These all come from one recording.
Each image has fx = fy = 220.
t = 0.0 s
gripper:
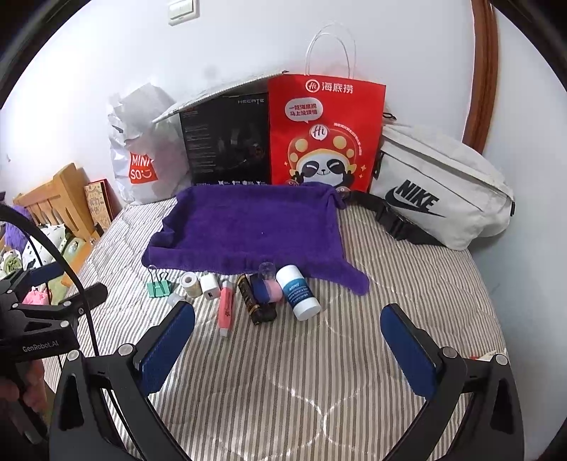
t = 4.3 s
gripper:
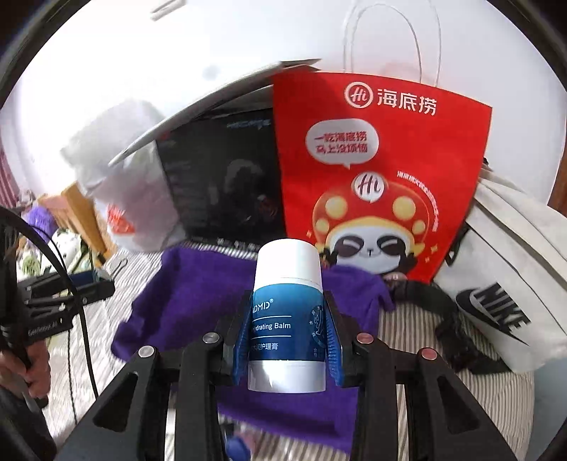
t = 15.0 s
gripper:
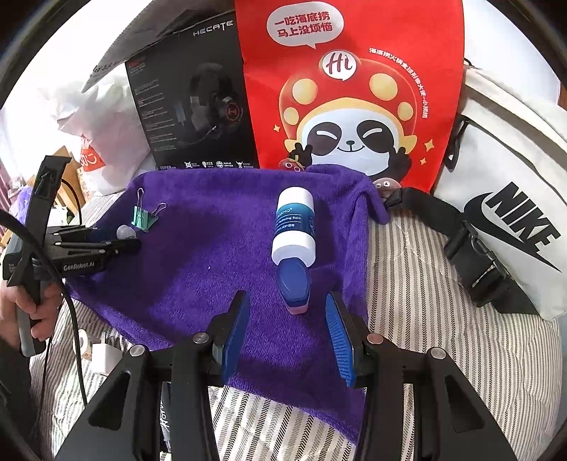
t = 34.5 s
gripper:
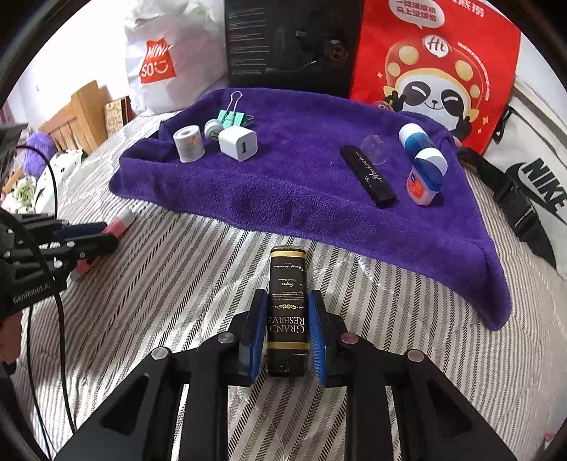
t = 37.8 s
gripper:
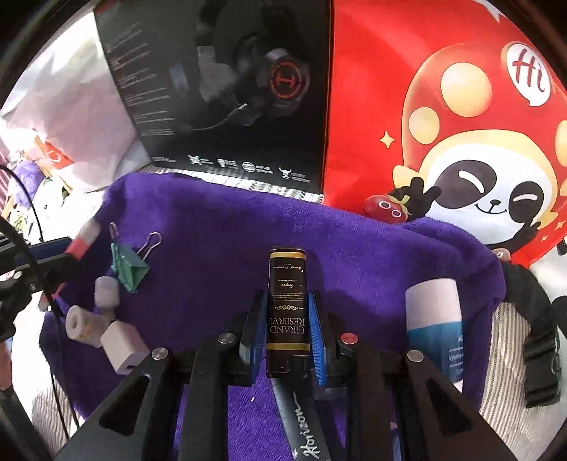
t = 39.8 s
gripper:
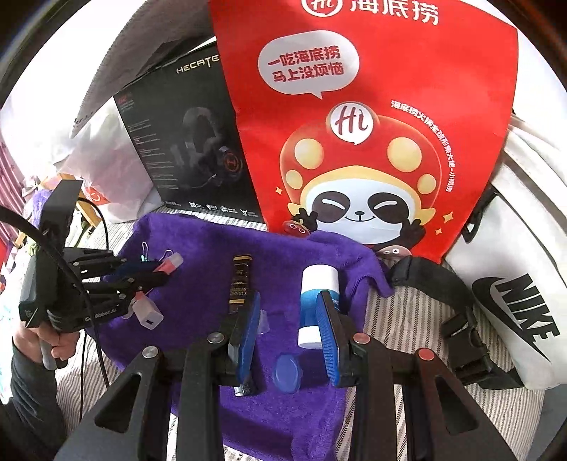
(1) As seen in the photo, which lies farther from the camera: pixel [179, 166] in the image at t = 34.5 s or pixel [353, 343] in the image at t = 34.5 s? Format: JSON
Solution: {"estimate": "pixel [179, 166] in the image at t = 34.5 s"}
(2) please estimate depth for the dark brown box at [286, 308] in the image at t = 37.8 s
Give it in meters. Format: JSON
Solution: {"estimate_m": 0.112}
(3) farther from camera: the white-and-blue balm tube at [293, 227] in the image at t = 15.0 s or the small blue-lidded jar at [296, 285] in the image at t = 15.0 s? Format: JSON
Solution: {"estimate": "white-and-blue balm tube"}
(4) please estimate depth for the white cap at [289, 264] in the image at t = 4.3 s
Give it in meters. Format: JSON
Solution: {"estimate_m": 0.103}
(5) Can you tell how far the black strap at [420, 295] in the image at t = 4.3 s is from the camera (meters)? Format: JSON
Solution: {"estimate_m": 0.259}
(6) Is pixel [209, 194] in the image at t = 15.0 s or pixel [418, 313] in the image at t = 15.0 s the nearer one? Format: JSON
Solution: {"estimate": "pixel [418, 313] in the image at t = 15.0 s"}
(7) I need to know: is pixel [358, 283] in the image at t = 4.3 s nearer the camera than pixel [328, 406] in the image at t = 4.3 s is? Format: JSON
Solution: {"estimate": false}
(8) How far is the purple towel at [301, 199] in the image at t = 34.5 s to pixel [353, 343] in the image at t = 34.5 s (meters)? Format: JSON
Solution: {"estimate_m": 0.083}
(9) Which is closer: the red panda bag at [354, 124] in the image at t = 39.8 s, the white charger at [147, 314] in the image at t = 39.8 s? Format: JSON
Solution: {"estimate": "red panda bag"}
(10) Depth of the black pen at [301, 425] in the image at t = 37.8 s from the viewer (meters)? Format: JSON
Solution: {"estimate_m": 0.085}
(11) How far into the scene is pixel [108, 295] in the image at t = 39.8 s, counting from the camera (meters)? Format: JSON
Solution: {"estimate_m": 0.139}
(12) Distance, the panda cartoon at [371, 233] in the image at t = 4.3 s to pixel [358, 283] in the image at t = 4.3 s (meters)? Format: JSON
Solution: {"estimate_m": 0.067}
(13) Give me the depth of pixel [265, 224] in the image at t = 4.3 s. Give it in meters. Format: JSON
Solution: {"estimate_m": 0.322}
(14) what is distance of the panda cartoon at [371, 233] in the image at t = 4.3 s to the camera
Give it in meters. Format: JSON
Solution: {"estimate_m": 0.251}
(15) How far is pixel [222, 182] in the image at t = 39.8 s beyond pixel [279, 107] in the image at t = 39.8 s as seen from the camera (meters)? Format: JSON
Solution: {"estimate_m": 0.111}
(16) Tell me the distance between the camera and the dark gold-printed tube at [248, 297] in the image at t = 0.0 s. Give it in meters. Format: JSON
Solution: {"estimate_m": 0.293}
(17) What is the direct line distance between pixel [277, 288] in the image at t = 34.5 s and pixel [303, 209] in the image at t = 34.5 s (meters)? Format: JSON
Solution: {"estimate_m": 0.048}
